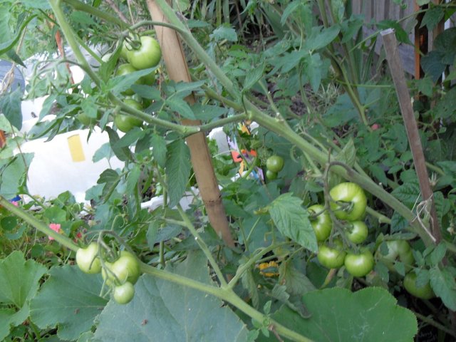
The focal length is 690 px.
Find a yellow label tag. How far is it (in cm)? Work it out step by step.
Position in the image: (76, 148)
Edges: (73, 135), (79, 161)
Apparent size = √((79 - 73)² + (161 - 135)²) = 27 px
Real size ≈ 6.9 cm
Distance from the camera = focal length × real size / apparent size = 690 × 6.9 / 27 = 176.3 cm
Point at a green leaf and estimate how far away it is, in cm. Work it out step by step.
Position in the image: (177, 170)
Edges: (174, 206), (179, 140)
Apparent size = √((179 - 174)² + (206 - 140)²) = 66 px
Real size ≈ 10.8 cm
Distance from the camera = focal length × real size / apparent size = 690 × 10.8 / 66 = 112.9 cm
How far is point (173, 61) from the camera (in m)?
1.210
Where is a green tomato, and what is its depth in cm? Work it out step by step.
Position in the image: (348, 201)
Edges: (339, 184), (357, 220)
Apparent size = √((357 - 339)² + (220 - 184)²) = 40 px
Real size ≈ 6.8 cm
Distance from the camera = focal length × real size / apparent size = 690 × 6.8 / 40 = 117.3 cm
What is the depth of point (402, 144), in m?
1.559
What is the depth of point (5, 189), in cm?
136.3
